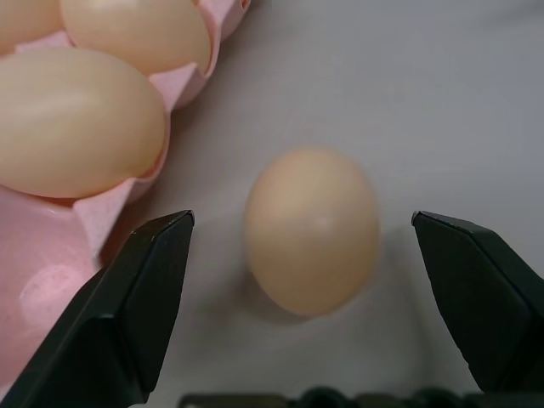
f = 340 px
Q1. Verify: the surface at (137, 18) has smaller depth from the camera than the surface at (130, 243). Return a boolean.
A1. False

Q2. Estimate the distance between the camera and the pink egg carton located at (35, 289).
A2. Approximately 92 millimeters

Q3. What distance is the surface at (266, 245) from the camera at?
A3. Approximately 78 millimeters

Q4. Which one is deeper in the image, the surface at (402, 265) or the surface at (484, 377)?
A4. The surface at (402, 265)

